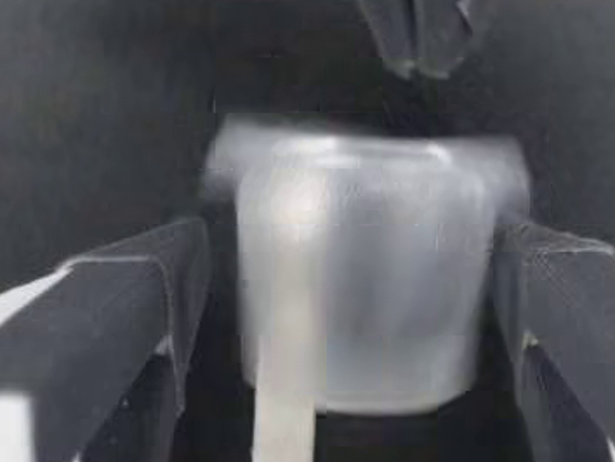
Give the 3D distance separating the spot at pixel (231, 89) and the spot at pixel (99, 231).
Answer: 31 millimetres
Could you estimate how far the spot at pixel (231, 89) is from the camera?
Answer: 179 millimetres
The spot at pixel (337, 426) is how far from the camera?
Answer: 163 millimetres
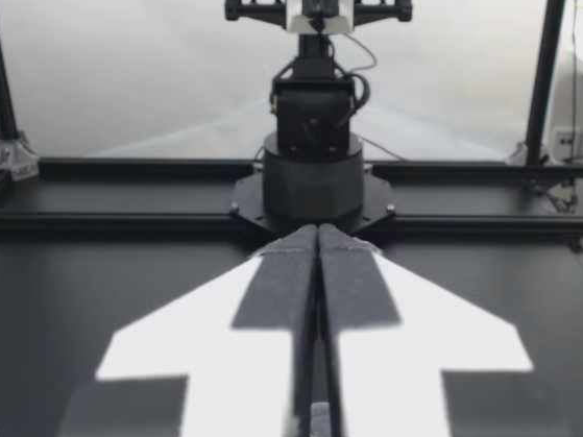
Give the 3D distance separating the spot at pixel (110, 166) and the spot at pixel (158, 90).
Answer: 152 millimetres
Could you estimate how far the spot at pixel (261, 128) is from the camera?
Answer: 1075 millimetres
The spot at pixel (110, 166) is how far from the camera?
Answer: 970 millimetres
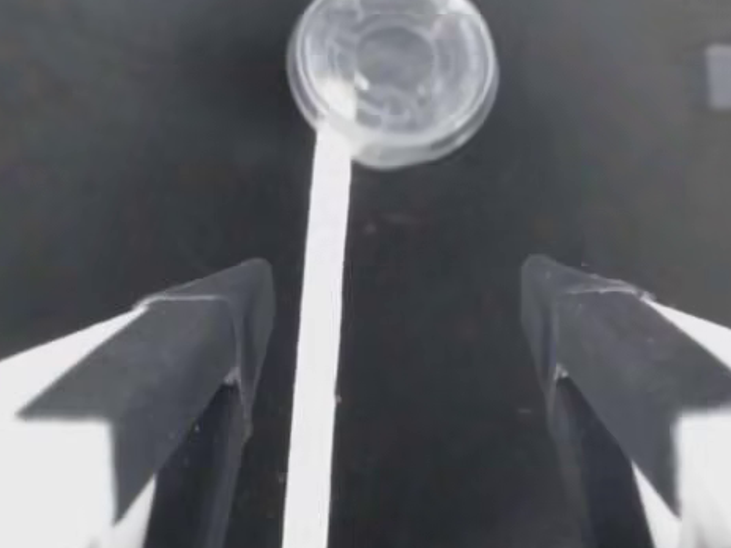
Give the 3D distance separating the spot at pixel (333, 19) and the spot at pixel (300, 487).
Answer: 103 millimetres
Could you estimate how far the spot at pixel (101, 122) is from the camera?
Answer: 244 millimetres
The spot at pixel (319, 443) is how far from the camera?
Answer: 224 millimetres
